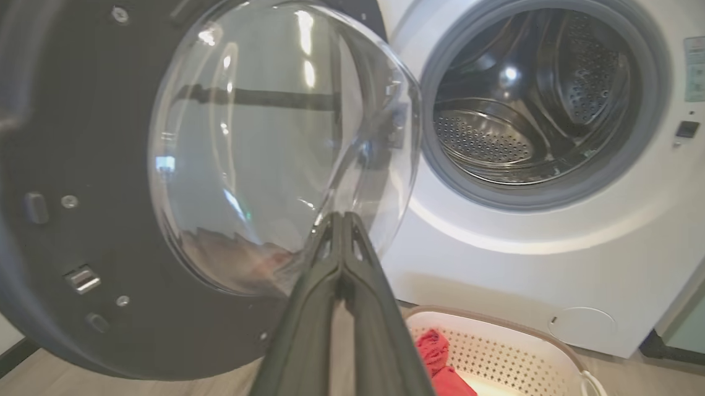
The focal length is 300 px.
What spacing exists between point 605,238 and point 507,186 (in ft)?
0.556

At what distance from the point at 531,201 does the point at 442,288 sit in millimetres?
263

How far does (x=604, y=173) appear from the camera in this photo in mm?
452

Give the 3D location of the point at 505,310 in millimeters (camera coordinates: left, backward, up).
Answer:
(-315, -635, -232)

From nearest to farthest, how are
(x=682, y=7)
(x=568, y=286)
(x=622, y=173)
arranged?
(x=682, y=7) < (x=622, y=173) < (x=568, y=286)

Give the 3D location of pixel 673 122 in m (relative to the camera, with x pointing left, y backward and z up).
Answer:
(-0.431, -0.387, 0.102)

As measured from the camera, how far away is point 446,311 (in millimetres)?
561

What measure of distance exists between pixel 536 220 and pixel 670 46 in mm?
301

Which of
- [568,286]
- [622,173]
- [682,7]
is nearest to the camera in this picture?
[682,7]

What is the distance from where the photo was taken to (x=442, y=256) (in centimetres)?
61.9

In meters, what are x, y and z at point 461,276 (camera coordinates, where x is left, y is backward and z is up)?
(-0.222, -0.629, -0.160)

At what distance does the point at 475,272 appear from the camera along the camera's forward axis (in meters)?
0.612

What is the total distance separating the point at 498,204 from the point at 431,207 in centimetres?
11.7

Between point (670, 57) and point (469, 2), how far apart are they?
260mm

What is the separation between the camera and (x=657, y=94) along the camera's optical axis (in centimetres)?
37.8

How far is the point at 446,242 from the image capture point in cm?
60.0

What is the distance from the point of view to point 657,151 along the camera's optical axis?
41.1 cm

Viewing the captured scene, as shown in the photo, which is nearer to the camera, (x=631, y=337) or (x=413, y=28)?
(x=413, y=28)

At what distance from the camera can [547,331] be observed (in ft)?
2.046

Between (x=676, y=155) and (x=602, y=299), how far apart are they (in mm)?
277

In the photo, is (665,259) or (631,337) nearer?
(665,259)

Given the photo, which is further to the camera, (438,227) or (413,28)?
(438,227)

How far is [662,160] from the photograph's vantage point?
0.414 meters
